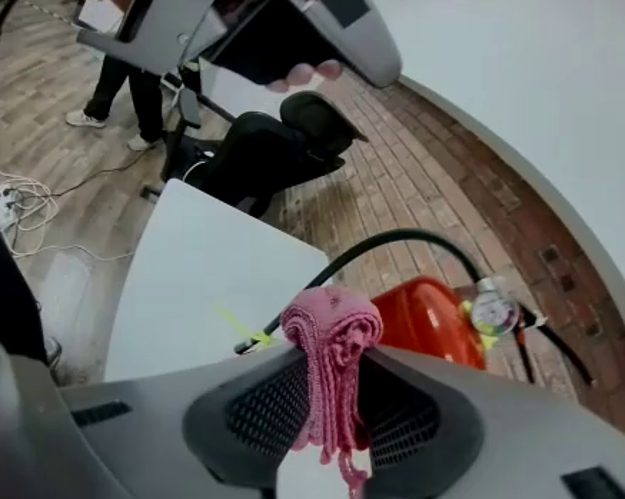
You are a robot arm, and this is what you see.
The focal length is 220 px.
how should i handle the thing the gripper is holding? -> grip gently, avoid snagging it
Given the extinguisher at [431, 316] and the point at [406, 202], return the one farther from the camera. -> The point at [406, 202]
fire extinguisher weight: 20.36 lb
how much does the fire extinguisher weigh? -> the fire extinguisher weighs 20.36 lb.
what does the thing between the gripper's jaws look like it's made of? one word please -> fabric
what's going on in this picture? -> a gripper is holding a bunched pink cloth above a white surface, with a red fire extinguisher, a black chair and someone's legs in the background.
